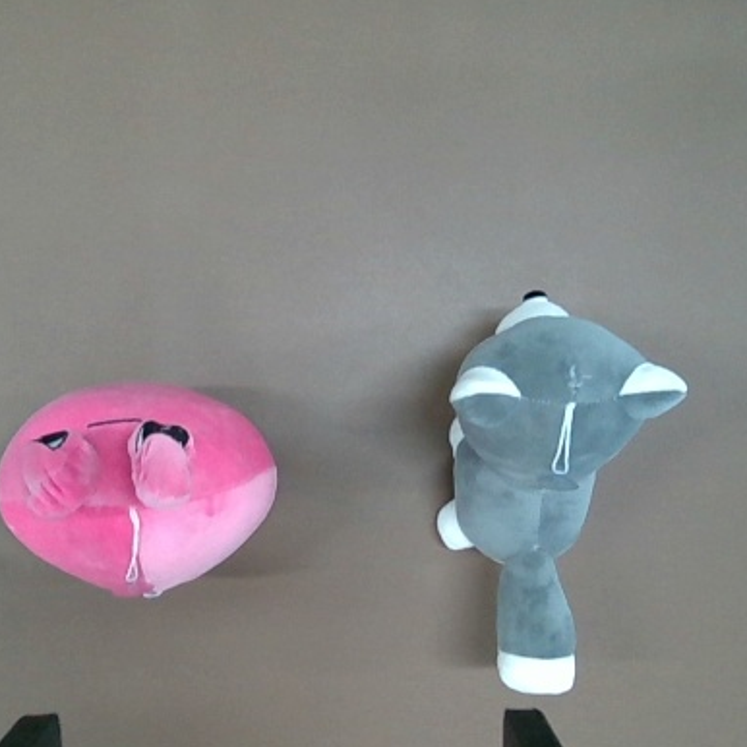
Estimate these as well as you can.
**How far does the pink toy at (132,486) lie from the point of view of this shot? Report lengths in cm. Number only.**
44.2

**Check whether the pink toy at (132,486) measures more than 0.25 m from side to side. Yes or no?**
No.

